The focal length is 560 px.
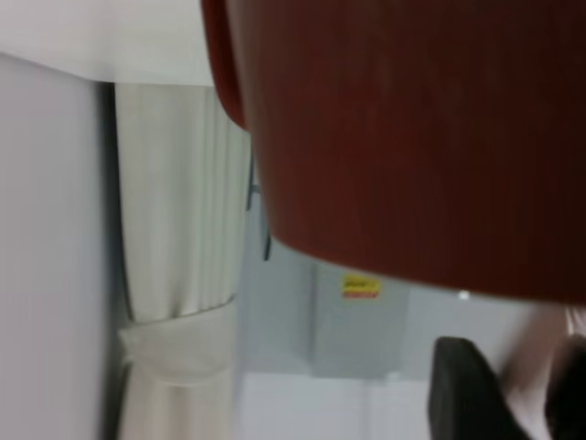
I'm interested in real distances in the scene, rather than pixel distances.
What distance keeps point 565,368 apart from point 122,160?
0.682 m

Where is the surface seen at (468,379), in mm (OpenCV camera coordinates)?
(33, 28, 102)

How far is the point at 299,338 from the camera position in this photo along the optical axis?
11.035 ft

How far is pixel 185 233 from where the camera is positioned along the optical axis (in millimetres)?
758

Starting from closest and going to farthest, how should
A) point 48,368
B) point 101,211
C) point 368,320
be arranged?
point 48,368, point 101,211, point 368,320

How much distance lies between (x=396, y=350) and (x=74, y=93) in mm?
2974

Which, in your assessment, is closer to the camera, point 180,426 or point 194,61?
point 194,61

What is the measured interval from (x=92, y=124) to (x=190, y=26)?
38.7 centimetres

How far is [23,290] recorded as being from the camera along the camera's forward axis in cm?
56.8

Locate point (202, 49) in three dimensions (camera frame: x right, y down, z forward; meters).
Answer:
(-0.071, -0.145, 0.465)

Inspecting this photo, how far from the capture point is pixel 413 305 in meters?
3.319

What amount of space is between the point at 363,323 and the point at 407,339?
28.5cm

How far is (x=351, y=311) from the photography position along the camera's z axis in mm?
3321

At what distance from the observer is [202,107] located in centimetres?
73.5

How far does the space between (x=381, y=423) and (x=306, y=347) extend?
2.140 ft

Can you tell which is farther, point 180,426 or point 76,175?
point 180,426

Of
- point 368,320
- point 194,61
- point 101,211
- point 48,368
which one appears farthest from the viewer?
point 368,320

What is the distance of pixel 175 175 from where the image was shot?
2.436 feet

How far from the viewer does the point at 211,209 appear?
0.773 metres

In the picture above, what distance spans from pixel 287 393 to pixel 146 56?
3.129 meters

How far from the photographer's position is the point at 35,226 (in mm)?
585

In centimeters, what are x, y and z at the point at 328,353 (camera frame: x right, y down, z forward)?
(24.2, 77.5, 335.7)

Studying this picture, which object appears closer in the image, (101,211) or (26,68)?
(26,68)
